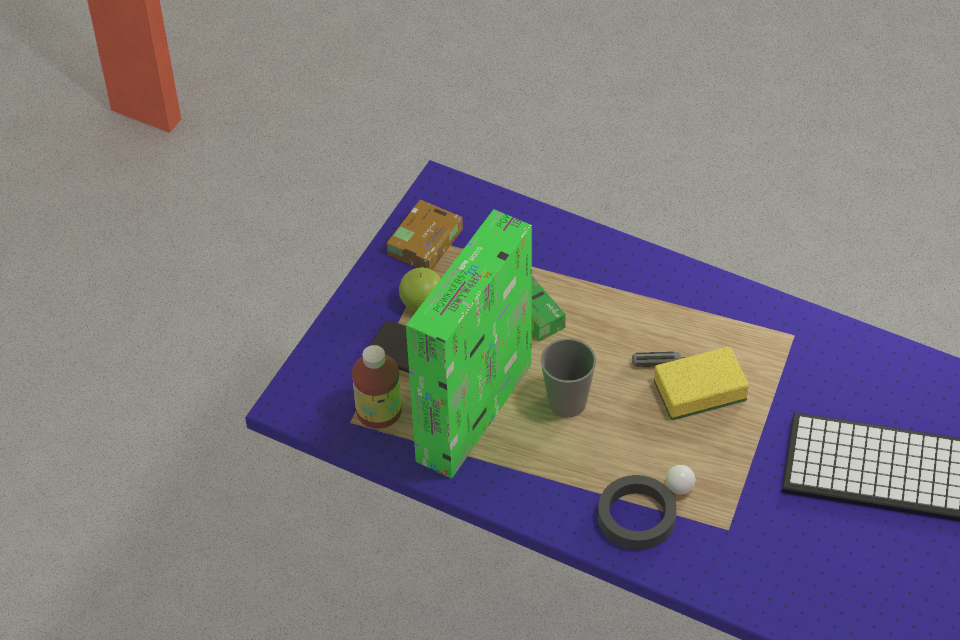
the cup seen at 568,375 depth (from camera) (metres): 3.04
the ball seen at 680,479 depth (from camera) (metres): 2.92
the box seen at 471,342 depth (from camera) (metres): 2.82
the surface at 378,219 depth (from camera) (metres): 4.33
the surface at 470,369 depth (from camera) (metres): 2.86
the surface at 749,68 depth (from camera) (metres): 4.57
